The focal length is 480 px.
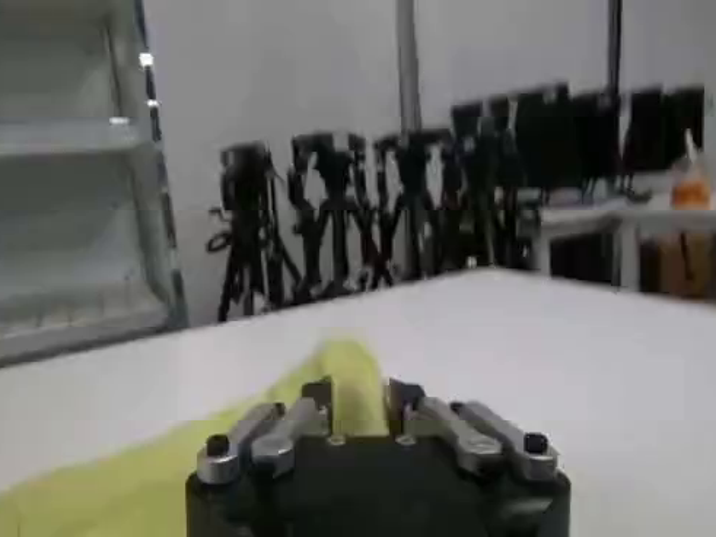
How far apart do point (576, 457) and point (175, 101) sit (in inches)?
60.92

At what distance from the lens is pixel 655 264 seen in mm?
1846

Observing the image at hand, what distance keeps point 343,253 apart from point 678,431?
110.2 cm

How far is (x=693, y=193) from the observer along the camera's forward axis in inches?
57.57

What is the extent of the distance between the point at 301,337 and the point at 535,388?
0.852 feet

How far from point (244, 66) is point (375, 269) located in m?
0.82

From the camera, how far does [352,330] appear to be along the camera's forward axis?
1.812 feet

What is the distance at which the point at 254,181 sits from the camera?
1.14 m

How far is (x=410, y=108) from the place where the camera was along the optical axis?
1949mm

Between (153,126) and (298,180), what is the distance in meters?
0.45

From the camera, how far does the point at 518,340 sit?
485 millimetres

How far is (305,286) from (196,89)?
774 mm

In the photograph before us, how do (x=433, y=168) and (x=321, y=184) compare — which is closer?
(x=321, y=184)

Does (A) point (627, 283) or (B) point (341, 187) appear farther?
(A) point (627, 283)

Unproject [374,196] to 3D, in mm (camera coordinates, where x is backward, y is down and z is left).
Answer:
(-1627, -241, -51)

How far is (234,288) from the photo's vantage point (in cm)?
133.6

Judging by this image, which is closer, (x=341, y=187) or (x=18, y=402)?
(x=18, y=402)

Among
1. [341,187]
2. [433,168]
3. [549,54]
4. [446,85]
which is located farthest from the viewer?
[549,54]

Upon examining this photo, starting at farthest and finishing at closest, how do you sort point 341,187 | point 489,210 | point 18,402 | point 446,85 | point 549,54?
point 549,54
point 446,85
point 489,210
point 341,187
point 18,402

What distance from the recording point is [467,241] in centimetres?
159.5

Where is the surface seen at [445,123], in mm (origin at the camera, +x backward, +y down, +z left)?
(-2064, -613, -366)

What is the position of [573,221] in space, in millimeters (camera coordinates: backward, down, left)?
(-1594, -153, -695)

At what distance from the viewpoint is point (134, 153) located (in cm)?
111.1
